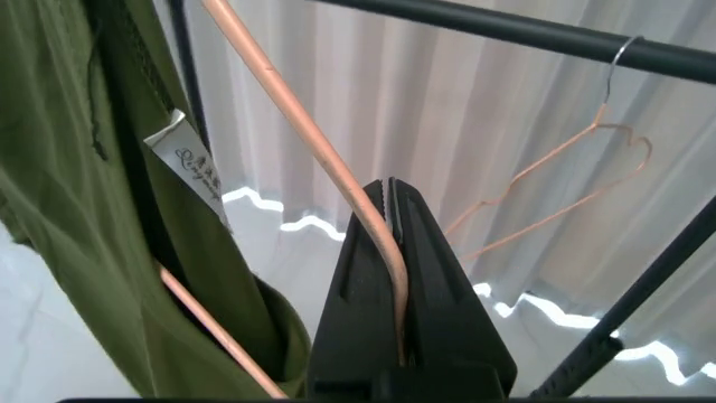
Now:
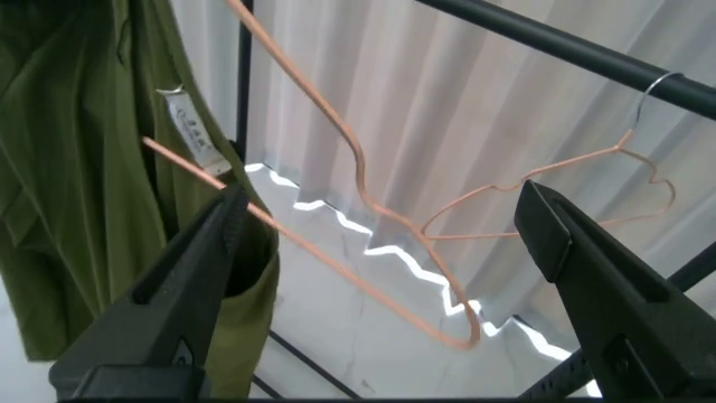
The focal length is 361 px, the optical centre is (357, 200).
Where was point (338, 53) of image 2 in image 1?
[295, 67]
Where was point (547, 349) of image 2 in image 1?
[566, 320]
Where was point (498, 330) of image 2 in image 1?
[512, 309]
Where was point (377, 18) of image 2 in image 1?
[327, 25]
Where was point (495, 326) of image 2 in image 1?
[508, 305]
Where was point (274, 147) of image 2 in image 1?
[251, 170]
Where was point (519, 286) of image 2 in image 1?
[524, 261]
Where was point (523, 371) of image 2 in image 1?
[546, 347]
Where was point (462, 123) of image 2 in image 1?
[433, 113]
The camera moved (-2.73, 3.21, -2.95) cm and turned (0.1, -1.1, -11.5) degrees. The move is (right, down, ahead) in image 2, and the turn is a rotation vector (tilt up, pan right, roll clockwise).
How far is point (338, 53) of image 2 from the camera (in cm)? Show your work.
In image 1: (295, 67)
Lens distortion: small
Corrected for the turn = (295, 67) rotated by (-0.1, 1.1, 11.5) degrees = (330, 59)
Parallax in x = 330 - 338 = -8 px, too small to triangulate
Depth: about 129.7 cm
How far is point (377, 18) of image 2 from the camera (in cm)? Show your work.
In image 1: (327, 25)
Lens distortion: small
Corrected for the turn = (327, 25) rotated by (-0.1, 1.1, 11.5) degrees = (369, 24)
Parallax in x = 369 - 377 = -8 px, too small to triangulate
Depth: about 117.1 cm
